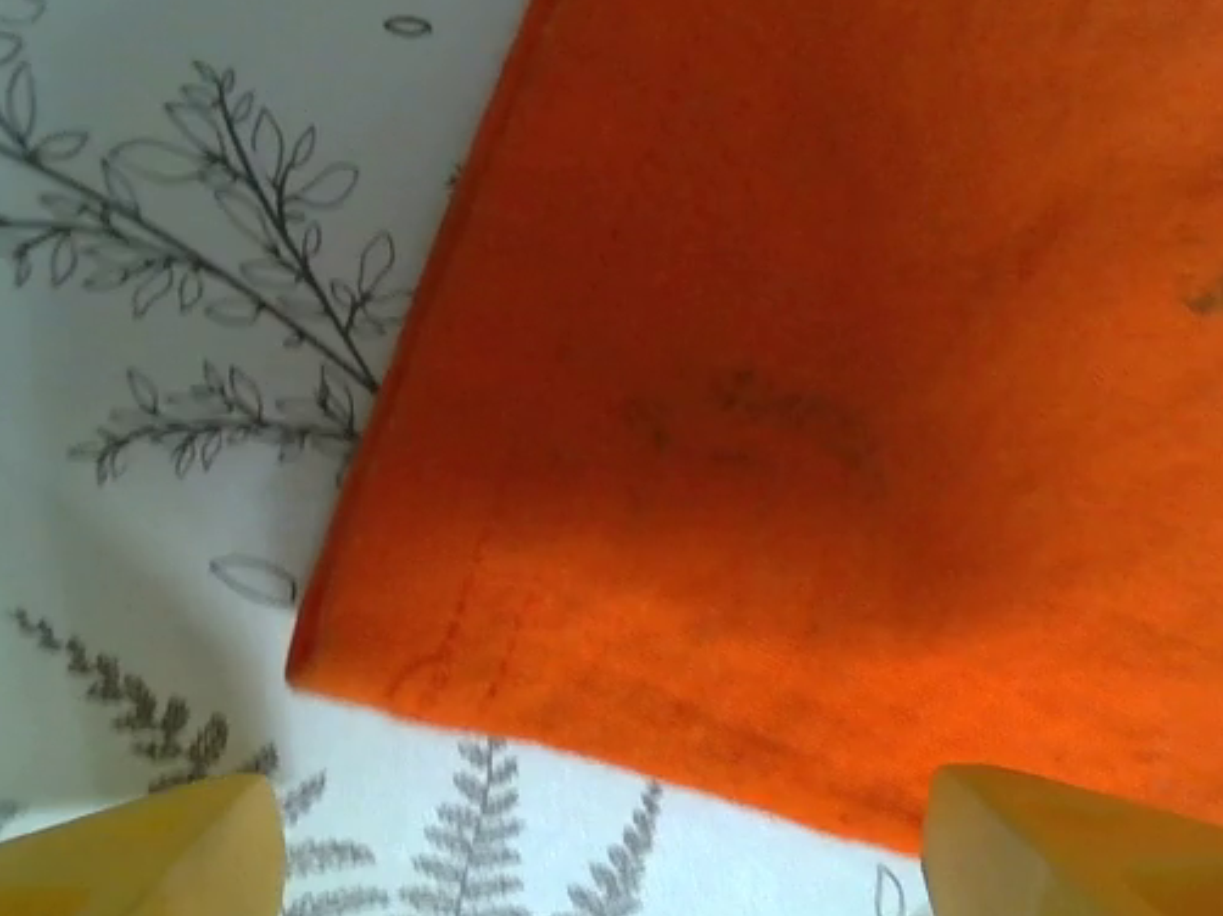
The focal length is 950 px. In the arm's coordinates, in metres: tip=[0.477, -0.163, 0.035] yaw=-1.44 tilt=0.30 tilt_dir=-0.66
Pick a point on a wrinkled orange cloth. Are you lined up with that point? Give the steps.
Wrinkled orange cloth: at (866, 415)
Going straight down, the gripper lands at: (581, 753)
Error right in the picture ~ 0.031 m
Error up in the picture ~ 0.036 m
Picture right, in the arm's axes = (cos(yaw), sin(yaw)) = (cos(-1.44), sin(-1.44)) = (0.130, -0.991)
Picture up, in the arm's axes = (-sin(yaw), cos(yaw)) = (0.991, 0.130)
Move = error right * picture right + error up * picture up = 0.031 * (0.130, -0.991) + 0.036 * (0.991, 0.130) = (0.040, -0.026) m
Goal = tip + move = (0.477, -0.163) + (0.040, -0.026) = (0.517, -0.189) m
Length of the move = sqrt(0.040**2 + (-0.026)**2) = 0.048 m
Lined up (within 0.02 m)? 0.048 >= 0.02, so no
